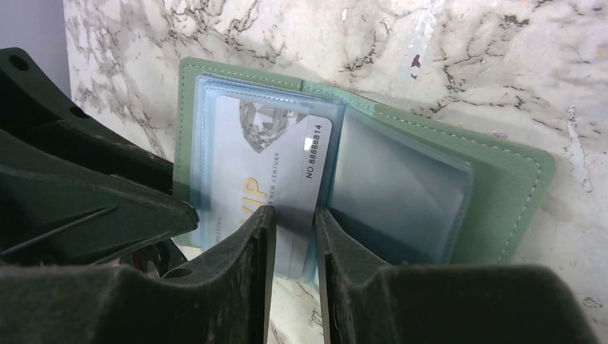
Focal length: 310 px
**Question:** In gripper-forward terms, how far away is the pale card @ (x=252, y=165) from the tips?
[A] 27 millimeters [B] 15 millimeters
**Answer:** [B]

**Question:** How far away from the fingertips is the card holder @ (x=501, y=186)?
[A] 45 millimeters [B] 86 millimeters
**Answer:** [B]

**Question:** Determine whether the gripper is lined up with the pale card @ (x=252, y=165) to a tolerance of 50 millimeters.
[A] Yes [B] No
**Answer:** [A]

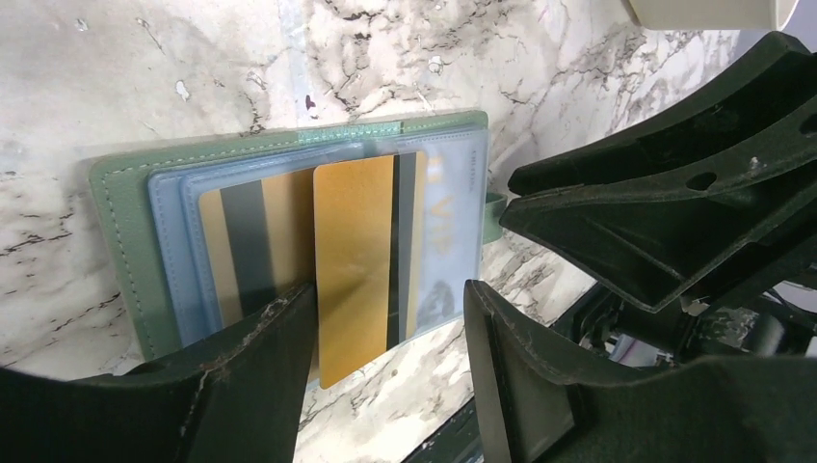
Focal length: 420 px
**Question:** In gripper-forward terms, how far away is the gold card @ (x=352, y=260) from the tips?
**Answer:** 9 millimeters.

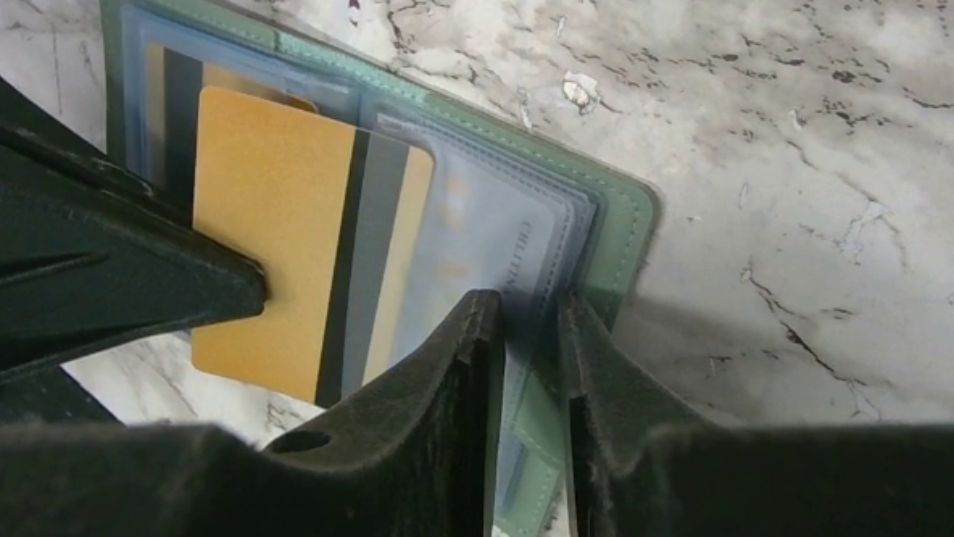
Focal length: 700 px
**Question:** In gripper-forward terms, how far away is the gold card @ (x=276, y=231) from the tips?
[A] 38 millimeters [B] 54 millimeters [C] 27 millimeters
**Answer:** [C]

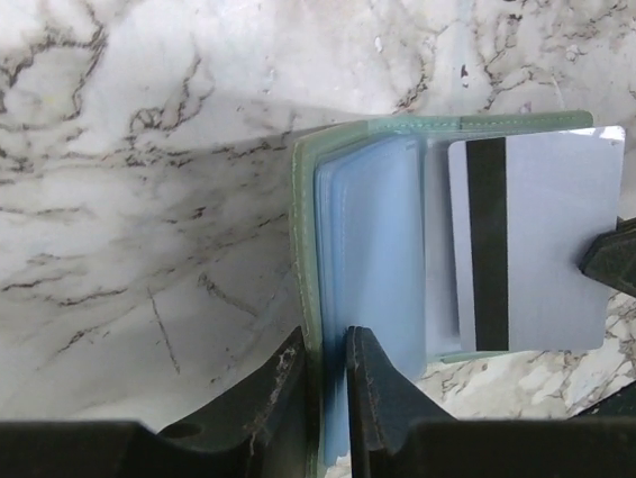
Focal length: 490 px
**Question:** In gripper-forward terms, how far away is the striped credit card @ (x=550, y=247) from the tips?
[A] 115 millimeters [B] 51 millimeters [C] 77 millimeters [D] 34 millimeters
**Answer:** [D]

